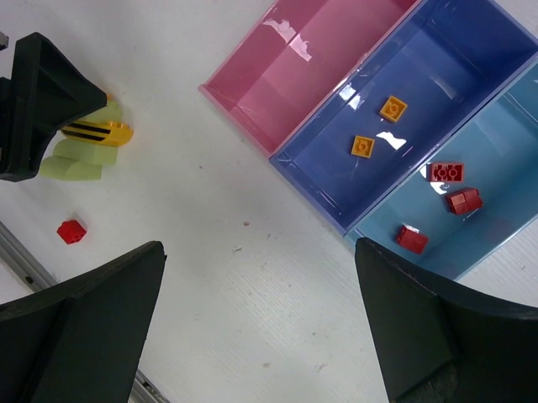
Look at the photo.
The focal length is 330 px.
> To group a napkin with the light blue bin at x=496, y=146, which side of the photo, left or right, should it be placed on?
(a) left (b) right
b
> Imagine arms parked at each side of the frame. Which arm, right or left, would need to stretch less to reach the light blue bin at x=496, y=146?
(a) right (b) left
a
